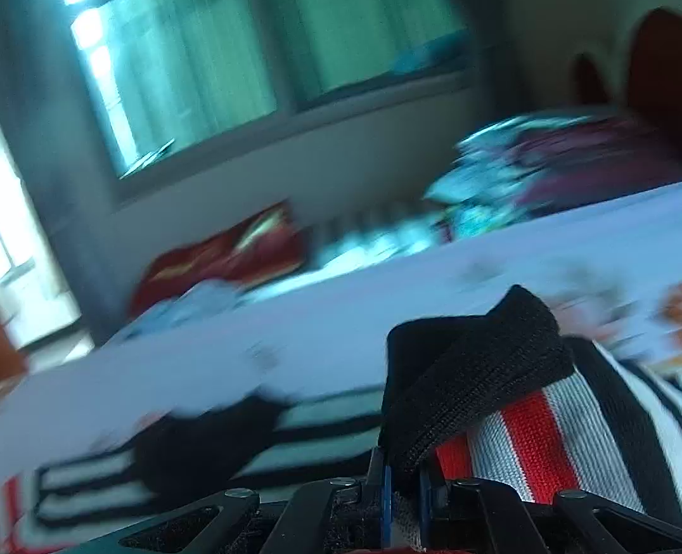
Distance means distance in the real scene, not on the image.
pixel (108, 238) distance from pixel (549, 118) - 1.812 m
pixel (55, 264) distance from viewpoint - 1.866 m
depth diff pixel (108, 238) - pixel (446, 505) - 1.873 m
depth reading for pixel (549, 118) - 1.109 m
